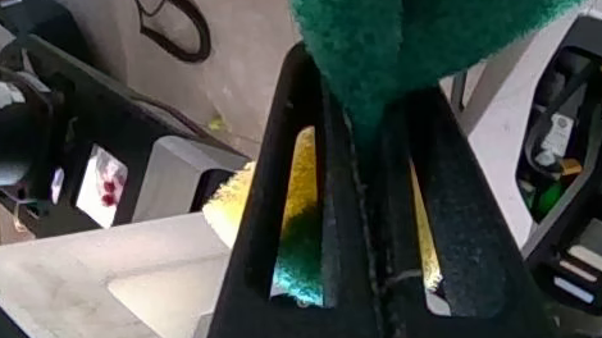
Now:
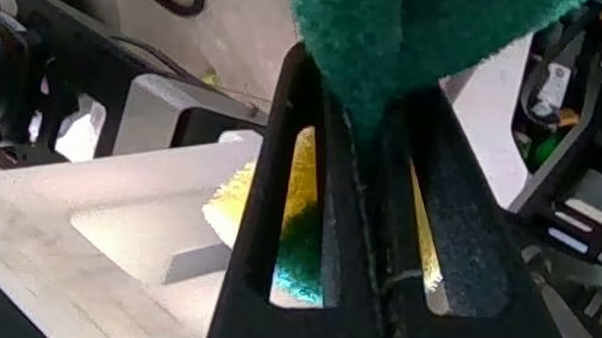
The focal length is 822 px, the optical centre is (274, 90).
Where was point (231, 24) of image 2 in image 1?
[236, 71]
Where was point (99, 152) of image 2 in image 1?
[123, 212]
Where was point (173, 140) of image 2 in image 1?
[194, 199]
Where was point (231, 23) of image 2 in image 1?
[236, 70]
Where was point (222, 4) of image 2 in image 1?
[228, 51]
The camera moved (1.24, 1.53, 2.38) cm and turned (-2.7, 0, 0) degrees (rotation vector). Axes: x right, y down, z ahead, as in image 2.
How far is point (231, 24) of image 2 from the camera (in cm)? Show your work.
Match in image 1: (236, 71)
Lens distortion: small
Without the rotation = (236, 71) rotated by (2.7, 0, 0) degrees = (236, 32)
Shift in y = 32 - 24 = 8 px, too small to triangulate
Depth ≈ 183.8 cm
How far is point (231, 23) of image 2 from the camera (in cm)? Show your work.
Match in image 1: (236, 70)
Lens distortion: small
Without the rotation = (236, 70) rotated by (2.7, 0, 0) degrees = (236, 31)
Shift in y = 31 - 23 = 8 px, too small to triangulate
Depth ≈ 183.8 cm
